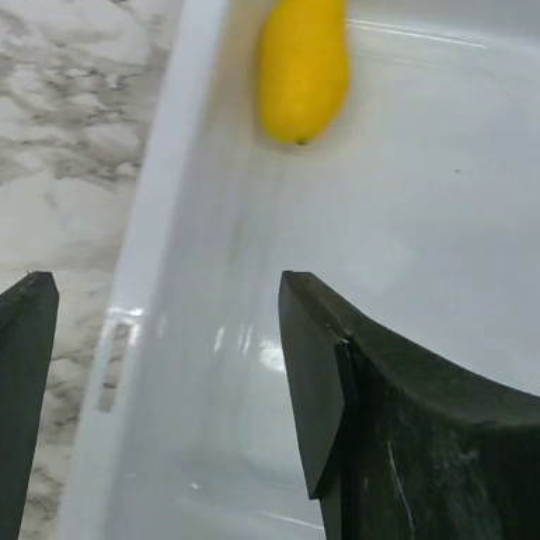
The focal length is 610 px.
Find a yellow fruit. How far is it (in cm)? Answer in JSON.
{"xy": [302, 48], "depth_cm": 40.4}
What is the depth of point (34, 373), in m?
0.127
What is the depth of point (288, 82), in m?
0.400
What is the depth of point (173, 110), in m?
0.297
